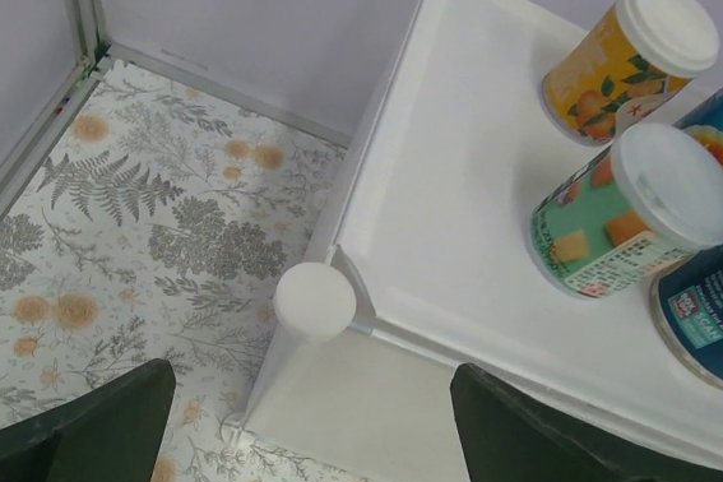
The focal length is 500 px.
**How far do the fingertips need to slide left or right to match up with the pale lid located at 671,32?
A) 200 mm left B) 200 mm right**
B

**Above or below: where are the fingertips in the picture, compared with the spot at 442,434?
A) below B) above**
B

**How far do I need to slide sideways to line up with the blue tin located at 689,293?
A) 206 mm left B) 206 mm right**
B

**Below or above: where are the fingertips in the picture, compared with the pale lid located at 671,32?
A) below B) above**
A

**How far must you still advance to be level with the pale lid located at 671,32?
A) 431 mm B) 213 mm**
B

